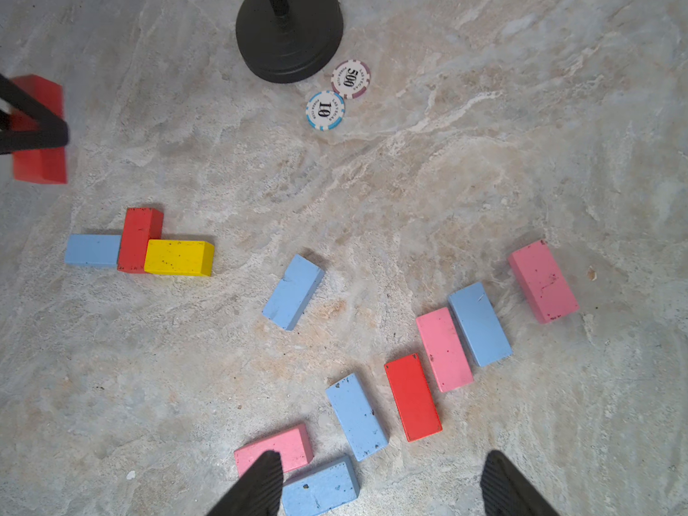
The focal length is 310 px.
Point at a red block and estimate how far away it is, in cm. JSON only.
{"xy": [137, 238], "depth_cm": 30.4}
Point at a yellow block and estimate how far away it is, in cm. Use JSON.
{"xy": [179, 258], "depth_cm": 29.5}
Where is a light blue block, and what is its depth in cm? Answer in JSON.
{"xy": [92, 249], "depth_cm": 30.9}
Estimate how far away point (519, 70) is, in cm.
29.5
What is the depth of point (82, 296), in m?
0.320
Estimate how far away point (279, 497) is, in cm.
9.2
